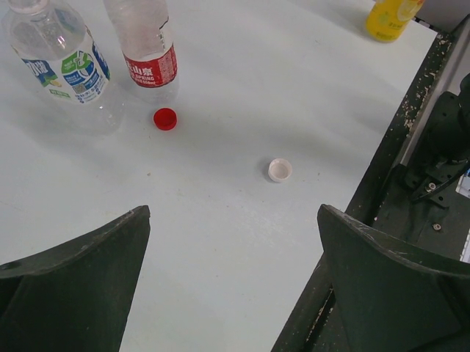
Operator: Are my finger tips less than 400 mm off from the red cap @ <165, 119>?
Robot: yes
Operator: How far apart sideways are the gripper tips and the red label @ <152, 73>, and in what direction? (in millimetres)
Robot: left: 103
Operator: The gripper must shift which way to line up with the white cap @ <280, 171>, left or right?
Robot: right
